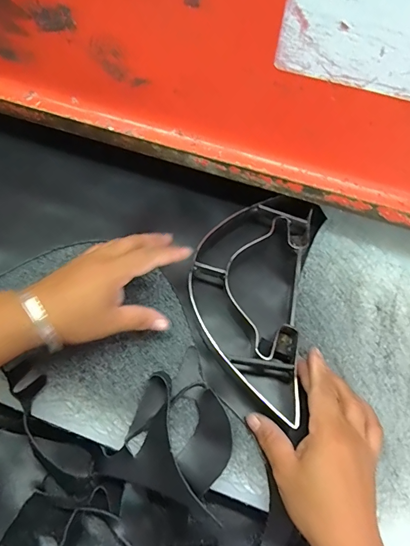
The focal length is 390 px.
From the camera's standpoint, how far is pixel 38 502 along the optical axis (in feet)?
1.163

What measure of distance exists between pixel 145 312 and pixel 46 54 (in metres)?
0.288

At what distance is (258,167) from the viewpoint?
0.422m

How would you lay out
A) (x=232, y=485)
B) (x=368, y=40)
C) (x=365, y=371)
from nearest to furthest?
(x=368, y=40) < (x=232, y=485) < (x=365, y=371)

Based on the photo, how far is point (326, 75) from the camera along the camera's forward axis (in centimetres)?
33.0

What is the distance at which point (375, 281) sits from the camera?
1.439 feet

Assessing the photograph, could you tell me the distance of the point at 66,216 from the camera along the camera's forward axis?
1.603 feet

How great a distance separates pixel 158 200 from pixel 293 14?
259 millimetres

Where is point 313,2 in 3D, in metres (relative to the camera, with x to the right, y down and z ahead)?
(0.080, -0.199, 0.289)

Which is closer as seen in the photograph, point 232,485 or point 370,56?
point 370,56

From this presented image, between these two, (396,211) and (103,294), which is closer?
(103,294)

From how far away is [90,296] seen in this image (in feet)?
1.085

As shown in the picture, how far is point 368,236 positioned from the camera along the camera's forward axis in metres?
0.470

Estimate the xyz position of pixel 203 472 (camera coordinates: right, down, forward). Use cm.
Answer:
(-0.1, 17.5, 34.4)

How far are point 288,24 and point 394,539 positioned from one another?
1.401 ft

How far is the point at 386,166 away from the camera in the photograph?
1.268ft

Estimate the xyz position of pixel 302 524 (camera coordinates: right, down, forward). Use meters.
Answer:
(0.072, 0.186, 0.290)

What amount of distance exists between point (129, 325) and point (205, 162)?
0.202m

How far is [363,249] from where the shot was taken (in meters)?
0.459

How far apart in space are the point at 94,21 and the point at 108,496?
0.432 m

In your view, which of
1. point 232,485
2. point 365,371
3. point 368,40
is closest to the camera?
point 368,40

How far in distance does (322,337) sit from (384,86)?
237mm
